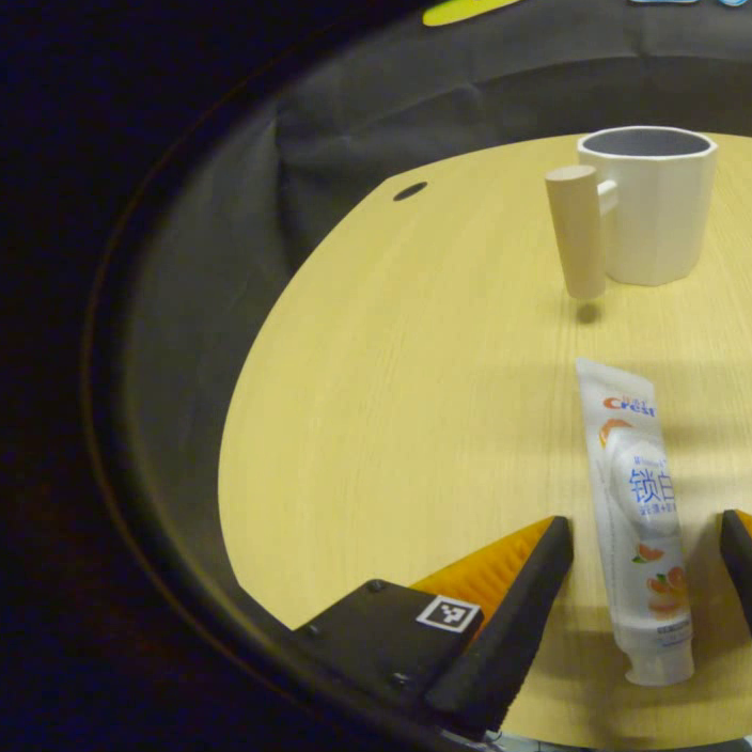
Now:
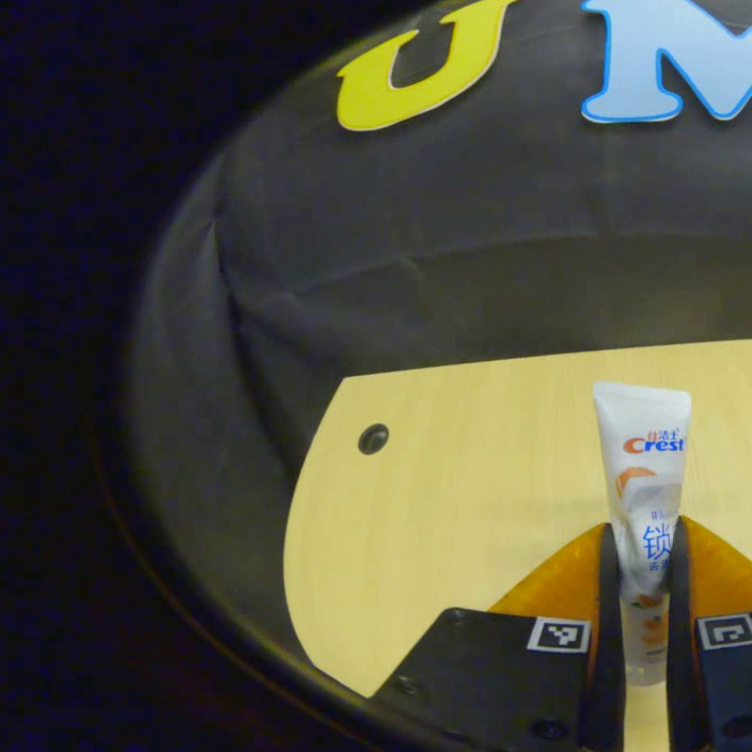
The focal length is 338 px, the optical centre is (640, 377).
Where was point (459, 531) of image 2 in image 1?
[479, 222]
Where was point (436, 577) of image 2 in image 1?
[436, 257]
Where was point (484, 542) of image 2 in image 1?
[502, 223]
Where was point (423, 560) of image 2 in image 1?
[429, 250]
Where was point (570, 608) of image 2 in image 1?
on the gripper
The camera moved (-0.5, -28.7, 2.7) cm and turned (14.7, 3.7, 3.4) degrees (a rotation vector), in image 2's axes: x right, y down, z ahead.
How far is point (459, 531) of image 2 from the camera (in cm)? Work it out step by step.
In image 1: (479, 222)
Lens distortion: too large to triangulate
Depth ≈ 29.5 cm
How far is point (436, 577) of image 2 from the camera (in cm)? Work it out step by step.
In image 1: (436, 257)
Lens distortion: too large to triangulate
Depth ≈ 24.7 cm
